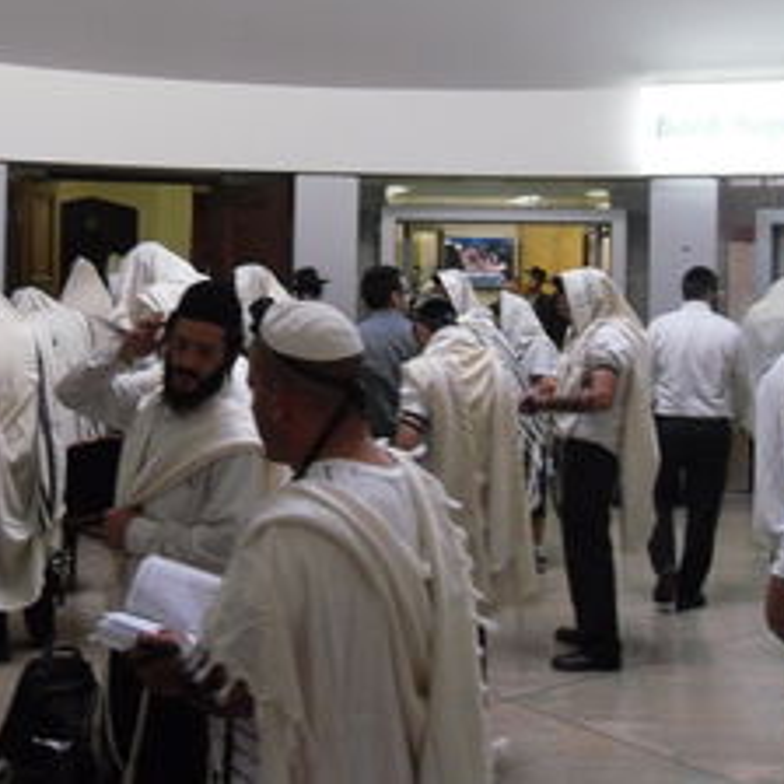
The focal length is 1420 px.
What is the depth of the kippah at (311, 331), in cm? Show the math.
Endpoints: (258, 326), (361, 337)
Real size ≈ 16.1 cm
Size in the image = √((361 − 258)² + (337 − 326)²) = 104 px
Distance = focal length × real size / size in the image = 1420 × 16.1 / 104 = 219.8 cm
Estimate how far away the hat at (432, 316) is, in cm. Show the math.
Endpoints: (413, 313), (456, 313)
Real size ≈ 16.4 cm
Size in the image = 456 − 413 = 43 px
Distance = focal length × real size / size in the image = 1420 × 16.4 / 43 = 541.6 cm
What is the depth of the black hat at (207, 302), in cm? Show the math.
Endpoints: (171, 314), (242, 314)
Real size ≈ 17.0 cm
Size in the image = 242 − 171 = 71 px
Distance = focal length × real size / size in the image = 1420 × 17.0 / 71 = 340.0 cm
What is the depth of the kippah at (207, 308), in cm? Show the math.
Endpoints: (171, 314), (241, 313)
Real size ≈ 16.9 cm
Size in the image = √((241 − 171)² + (314 − 313)²) = 70 px
Distance = focal length × real size / size in the image = 1420 × 16.9 / 70 = 342.8 cm
